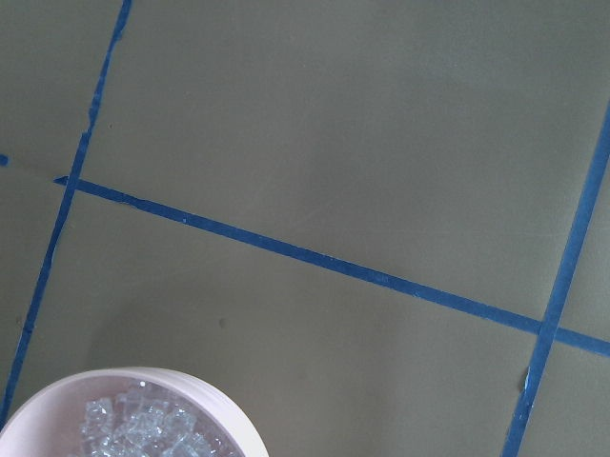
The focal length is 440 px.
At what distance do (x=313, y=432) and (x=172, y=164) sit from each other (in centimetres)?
24.4

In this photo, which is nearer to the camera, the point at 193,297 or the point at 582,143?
the point at 582,143

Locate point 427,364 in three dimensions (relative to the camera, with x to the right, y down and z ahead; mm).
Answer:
(90, 101, 325)

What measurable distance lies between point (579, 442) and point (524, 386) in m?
0.051

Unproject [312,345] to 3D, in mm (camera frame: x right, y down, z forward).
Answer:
(5, 92, 342)

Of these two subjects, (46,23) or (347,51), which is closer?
(347,51)

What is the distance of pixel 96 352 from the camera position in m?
0.377

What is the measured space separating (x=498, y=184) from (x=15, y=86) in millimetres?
431

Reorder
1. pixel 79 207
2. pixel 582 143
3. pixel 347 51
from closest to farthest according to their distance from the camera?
pixel 582 143 → pixel 347 51 → pixel 79 207

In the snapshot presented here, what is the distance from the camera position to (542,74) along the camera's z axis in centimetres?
32.1

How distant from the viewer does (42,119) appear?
0.399 m

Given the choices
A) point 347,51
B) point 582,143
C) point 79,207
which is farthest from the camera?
point 79,207

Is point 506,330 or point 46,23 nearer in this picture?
point 506,330

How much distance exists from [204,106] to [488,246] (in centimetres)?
25.1

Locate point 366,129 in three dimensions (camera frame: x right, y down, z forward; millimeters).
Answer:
(47, -76, 343)

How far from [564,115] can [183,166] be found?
11.63 inches

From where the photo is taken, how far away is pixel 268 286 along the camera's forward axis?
13.83 inches

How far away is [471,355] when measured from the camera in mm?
320

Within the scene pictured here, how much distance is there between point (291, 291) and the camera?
1.140 feet

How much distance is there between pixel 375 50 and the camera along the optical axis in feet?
1.131

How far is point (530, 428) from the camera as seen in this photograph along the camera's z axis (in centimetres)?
31.0

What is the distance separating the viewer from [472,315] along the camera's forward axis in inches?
12.65
